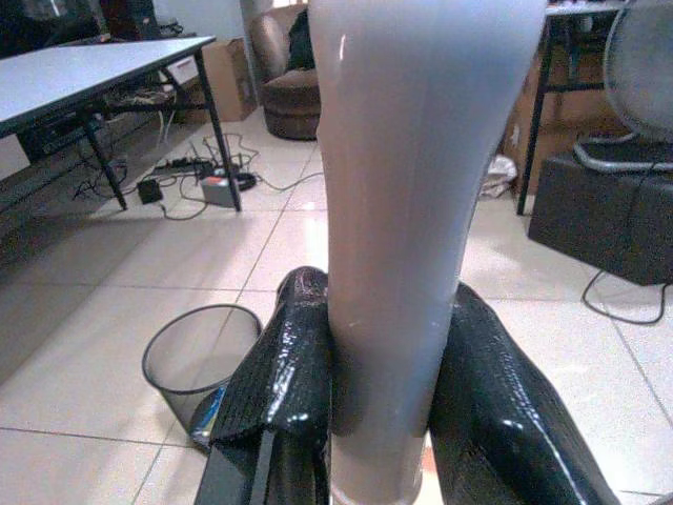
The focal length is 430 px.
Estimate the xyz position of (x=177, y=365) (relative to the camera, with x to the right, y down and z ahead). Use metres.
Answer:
(-0.339, 0.233, 0.878)

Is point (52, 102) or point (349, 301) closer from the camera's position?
point (349, 301)

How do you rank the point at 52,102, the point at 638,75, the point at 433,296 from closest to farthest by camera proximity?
the point at 433,296 < the point at 52,102 < the point at 638,75

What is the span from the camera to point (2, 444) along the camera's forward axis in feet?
3.027

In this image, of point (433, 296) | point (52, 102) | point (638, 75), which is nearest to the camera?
point (433, 296)

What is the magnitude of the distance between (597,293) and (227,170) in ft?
4.304

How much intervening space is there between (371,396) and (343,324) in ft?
0.047

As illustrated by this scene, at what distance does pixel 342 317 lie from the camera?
66 millimetres

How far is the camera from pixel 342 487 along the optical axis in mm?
89

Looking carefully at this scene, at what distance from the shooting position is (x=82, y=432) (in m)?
0.930

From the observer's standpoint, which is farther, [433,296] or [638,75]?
[638,75]

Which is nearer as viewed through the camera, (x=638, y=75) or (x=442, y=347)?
(x=442, y=347)

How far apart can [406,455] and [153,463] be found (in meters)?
0.959

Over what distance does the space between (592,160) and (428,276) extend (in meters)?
1.330

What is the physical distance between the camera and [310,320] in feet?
0.234

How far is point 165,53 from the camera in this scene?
1.211m

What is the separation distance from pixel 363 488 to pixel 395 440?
1.8cm

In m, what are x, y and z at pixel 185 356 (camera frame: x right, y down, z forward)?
(-0.326, 0.217, 0.891)

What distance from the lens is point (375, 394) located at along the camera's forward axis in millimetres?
71

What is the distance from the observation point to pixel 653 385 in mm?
937

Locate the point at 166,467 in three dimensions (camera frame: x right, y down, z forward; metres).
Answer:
(-0.353, 0.433, 0.857)

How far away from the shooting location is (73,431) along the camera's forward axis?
36.77 inches

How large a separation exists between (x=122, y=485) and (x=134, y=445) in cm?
8.0
